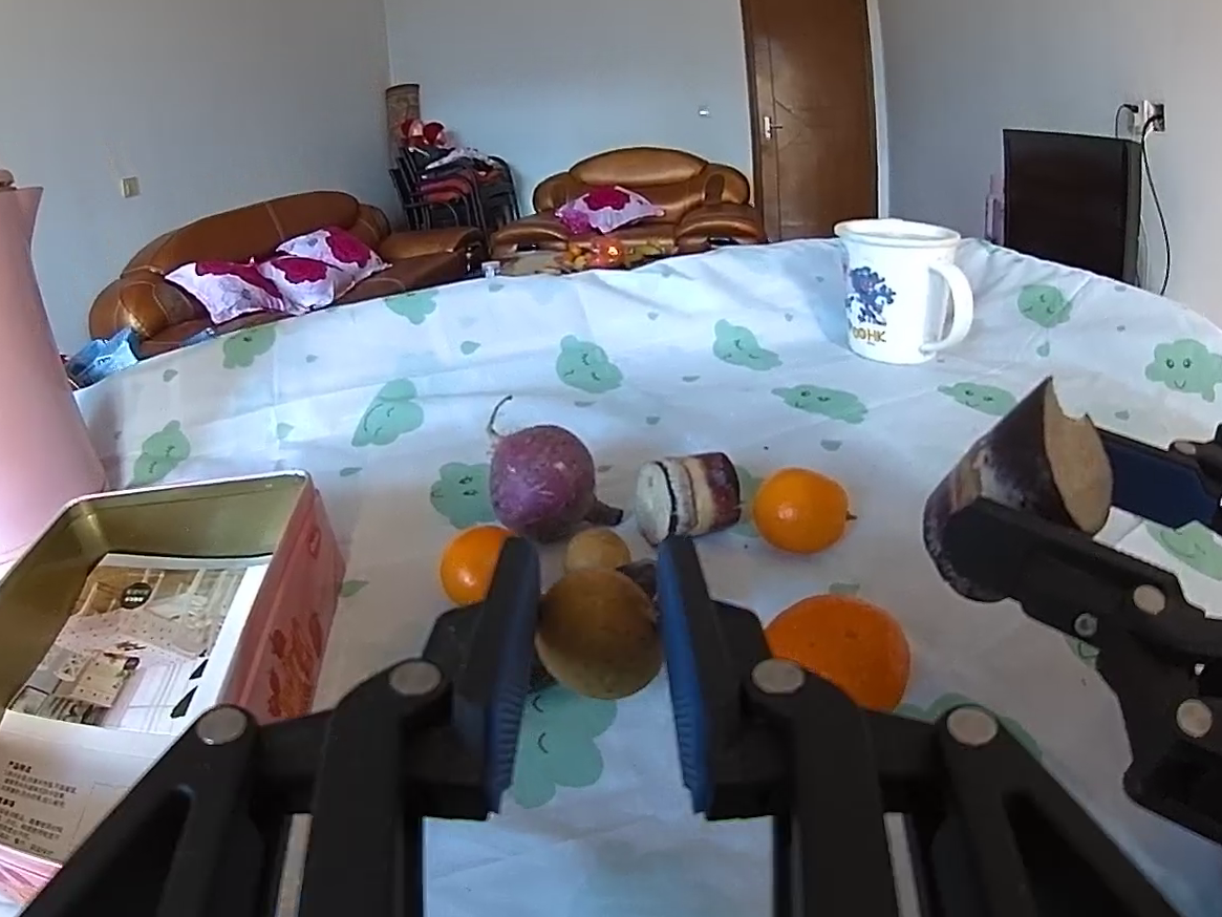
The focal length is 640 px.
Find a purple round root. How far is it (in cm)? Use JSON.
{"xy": [540, 482], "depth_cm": 26.1}
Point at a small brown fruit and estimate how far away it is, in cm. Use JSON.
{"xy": [598, 548], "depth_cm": 23.9}
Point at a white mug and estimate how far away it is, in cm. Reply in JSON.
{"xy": [900, 304], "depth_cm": 42.3}
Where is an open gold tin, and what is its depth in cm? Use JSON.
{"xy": [92, 621], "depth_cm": 22.1}
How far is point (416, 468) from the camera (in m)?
0.354
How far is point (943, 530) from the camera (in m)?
0.121
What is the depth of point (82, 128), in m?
1.892
